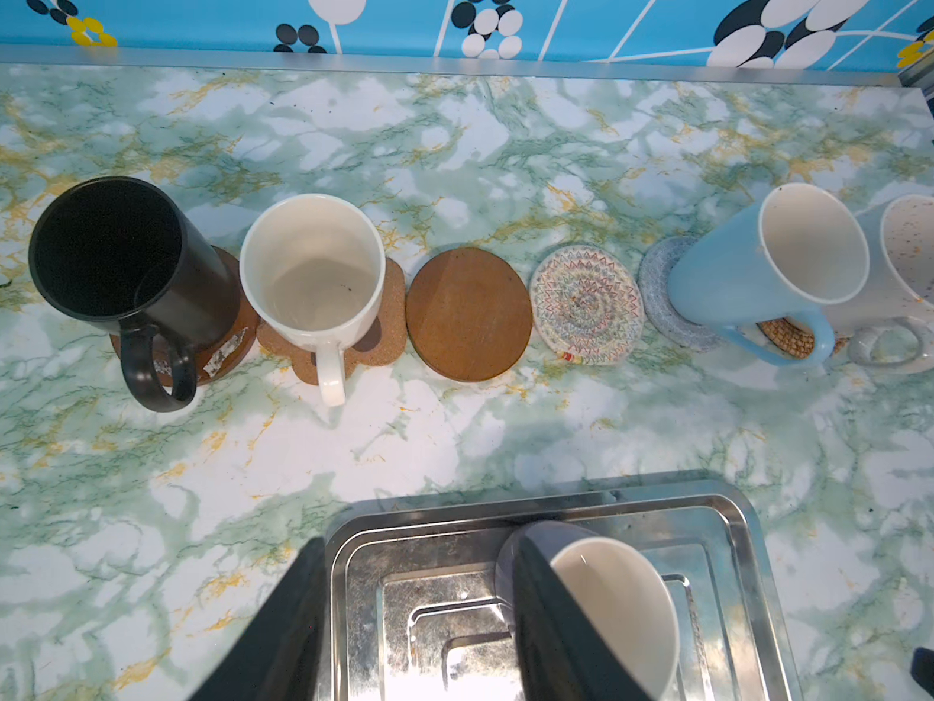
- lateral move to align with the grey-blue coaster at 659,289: right by 22.9 cm
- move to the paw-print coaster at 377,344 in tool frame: left by 2.7 cm, down by 6.8 cm, forward by 22.9 cm
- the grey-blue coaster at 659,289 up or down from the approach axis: down
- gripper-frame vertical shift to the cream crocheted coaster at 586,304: down by 5.1 cm
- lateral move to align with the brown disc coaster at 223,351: left by 14.5 cm
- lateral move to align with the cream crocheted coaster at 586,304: right by 15.7 cm
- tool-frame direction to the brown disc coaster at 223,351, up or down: down
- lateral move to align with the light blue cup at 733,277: right by 23.5 cm
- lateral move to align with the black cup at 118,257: left by 20.0 cm
